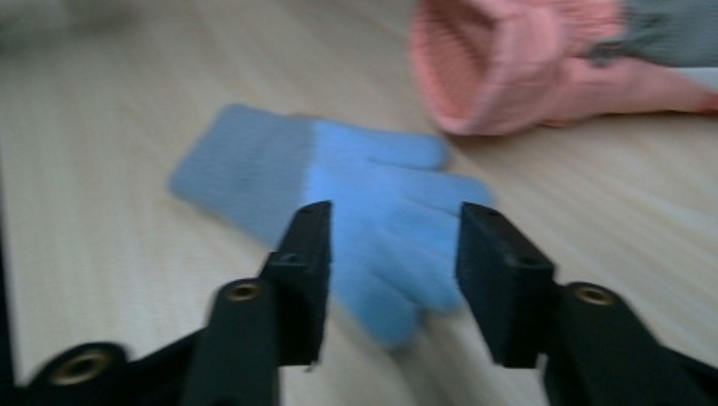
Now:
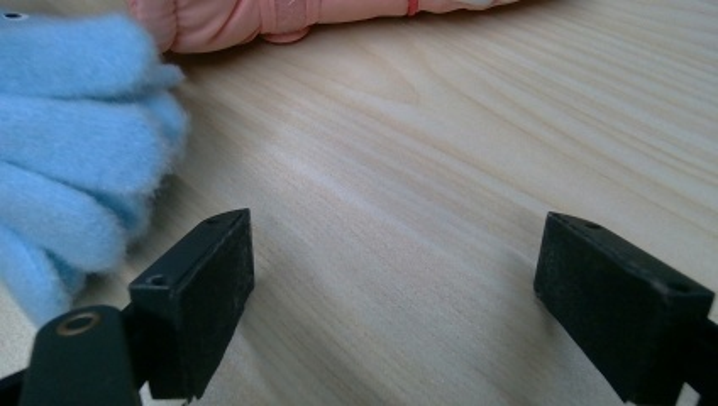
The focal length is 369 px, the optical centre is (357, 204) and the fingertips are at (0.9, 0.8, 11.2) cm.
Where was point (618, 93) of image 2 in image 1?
out of view
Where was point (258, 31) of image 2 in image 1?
[548, 119]
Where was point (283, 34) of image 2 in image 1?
[567, 120]
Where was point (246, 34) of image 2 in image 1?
[538, 121]
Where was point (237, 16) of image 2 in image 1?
[544, 109]
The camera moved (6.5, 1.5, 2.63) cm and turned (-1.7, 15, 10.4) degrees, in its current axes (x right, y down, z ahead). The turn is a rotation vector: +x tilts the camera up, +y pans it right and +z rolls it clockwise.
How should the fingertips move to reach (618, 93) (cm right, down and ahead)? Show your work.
In image 1: out of view, so can't triangulate
Depth ≈ 13.8 cm
Right of the camera = (x - centre x) · depth / focal length = (618 - 357) · 13.8 / 369 = 9.8 cm
Down from the camera = (y - centre y) · depth / focal length = (93 - 204) · 13.8 / 369 = -4.2 cm
Offset = (right, down, depth) - fingertips = (9.8, -4.2, 13.8) - (0.9, 0.8, 11.2) = (8.9, -5.0, 2.6) cm
Between the fingers? no
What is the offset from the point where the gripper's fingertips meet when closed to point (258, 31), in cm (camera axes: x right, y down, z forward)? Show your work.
In image 1: (548, 119)
Lens distortion: small
Without the rotation = (548, 119) rotated by (1.7, -15, -10.4) degrees = (422, 93)
Parallax in x = 422 - 258 = 164 px
Pixels from centre = 422 - 357 = 65 px
Depth = (focal length · move right - pixels from centre · move ahead) / parallax = (369 · 6.5 - 65 · 2.63) / 164 = (2398.5 - 170.95) / 164 = 2227.55 / 164 = 13.6 cm
Right of the camera = (x - centre x) · depth / focal length = (258 - 357) · 13.6 / 369 = -3.6 cm
Down from the camera = (y - centre y) · depth / focal length = (31 - 204) · 13.6 / 369 = -6.4 cm
Offset = (right, down, depth) - fingertips = (-3.6, -6.4, 13.6) - (0.9, 0.8, 11.2) = (-4.5, -7.2, 2.4) cm
Between the fingers? no
